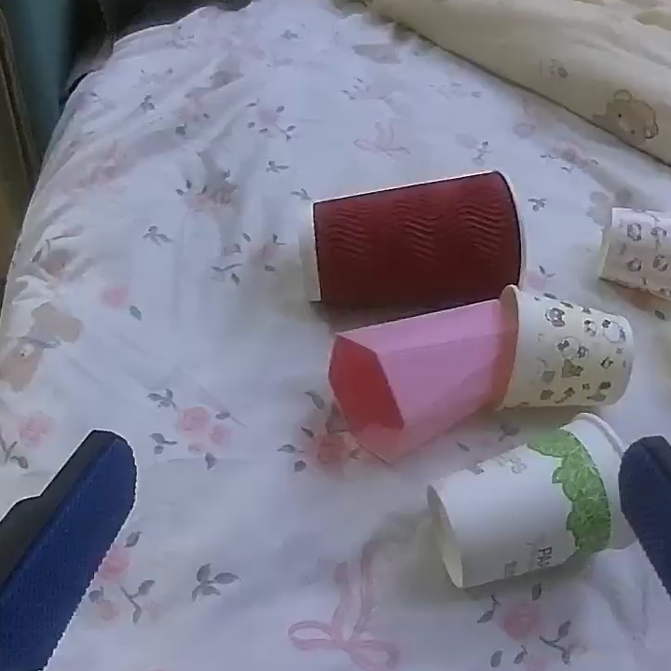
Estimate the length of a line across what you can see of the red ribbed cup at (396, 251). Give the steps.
Physical size ~ 12.6 cm
Endpoints: (304, 266), (522, 231)
Size in pixels = sqrt((522 - 304)**2 + (266 - 231)**2) = 221 px
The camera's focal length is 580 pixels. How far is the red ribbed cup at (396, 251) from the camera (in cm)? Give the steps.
Distance from the camera = focal length * physical size / size in pixels = 580 * 12.6 / 221 = 33.1 cm
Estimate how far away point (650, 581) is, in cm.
24.3
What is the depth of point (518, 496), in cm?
22.2
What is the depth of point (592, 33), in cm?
54.6
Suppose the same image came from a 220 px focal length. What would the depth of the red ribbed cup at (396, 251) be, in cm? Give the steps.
Distance from the camera = focal length * physical size / size in pixels = 220 * 12.6 / 221 = 12.5 cm
